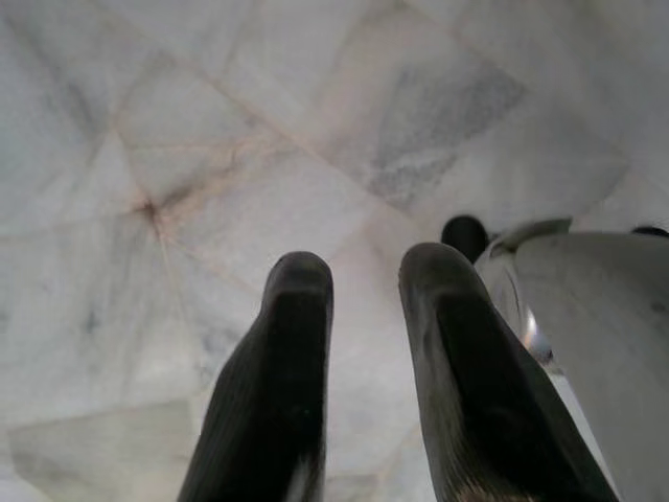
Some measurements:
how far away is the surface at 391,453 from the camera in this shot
25.5 in.
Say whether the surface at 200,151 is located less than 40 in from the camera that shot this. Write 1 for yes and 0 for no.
1
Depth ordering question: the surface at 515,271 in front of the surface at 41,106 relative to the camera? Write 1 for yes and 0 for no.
1
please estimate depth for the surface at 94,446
27.3 in.
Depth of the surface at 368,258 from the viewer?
24.7 in.
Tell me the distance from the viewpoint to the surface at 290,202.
24.9 in.
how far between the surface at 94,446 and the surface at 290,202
20.3 in.
